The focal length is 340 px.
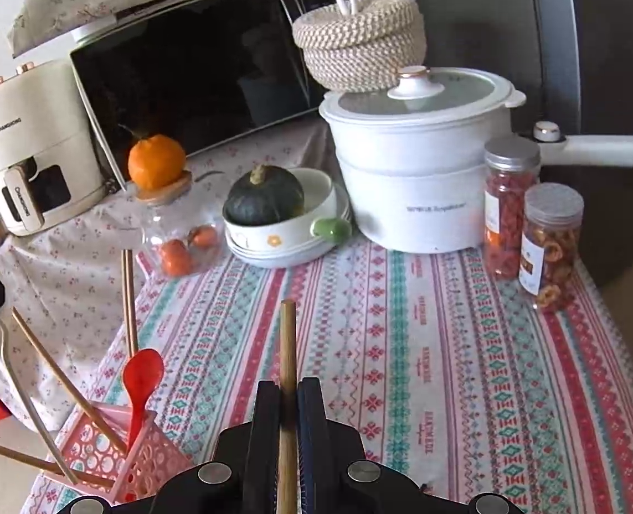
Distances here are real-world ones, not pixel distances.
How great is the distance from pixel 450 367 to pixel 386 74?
1.124 feet

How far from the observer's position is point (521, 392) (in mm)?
314

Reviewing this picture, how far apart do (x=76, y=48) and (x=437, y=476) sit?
69.7 cm

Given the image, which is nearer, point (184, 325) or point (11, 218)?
point (184, 325)

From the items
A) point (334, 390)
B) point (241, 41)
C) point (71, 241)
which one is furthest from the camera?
point (71, 241)

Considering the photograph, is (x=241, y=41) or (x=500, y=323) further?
(x=241, y=41)

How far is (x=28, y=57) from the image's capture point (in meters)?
0.685

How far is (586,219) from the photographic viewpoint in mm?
597

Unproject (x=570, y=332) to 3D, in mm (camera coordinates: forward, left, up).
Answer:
(347, -254, -71)

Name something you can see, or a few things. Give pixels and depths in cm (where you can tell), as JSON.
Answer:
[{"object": "squash", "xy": [263, 199], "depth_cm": 50.4}, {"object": "wooden chopstick", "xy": [287, 345]}, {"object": "pink basket", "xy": [104, 453], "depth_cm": 28.0}, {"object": "striped tablecloth", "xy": [453, 351], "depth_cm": 37.1}, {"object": "red spoon", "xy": [143, 373], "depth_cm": 23.4}, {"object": "white pot", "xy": [420, 174], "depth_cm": 41.4}]

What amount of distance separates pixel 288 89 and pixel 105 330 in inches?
23.27

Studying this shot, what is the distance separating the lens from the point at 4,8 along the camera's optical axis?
0.595m

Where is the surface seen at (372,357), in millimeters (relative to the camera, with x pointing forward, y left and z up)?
(389, -56, -97)

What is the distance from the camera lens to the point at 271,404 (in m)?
0.107

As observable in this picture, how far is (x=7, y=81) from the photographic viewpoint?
0.506 m

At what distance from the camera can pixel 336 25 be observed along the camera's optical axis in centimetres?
43.3

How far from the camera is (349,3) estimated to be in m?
0.474

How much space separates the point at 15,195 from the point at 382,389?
627 mm
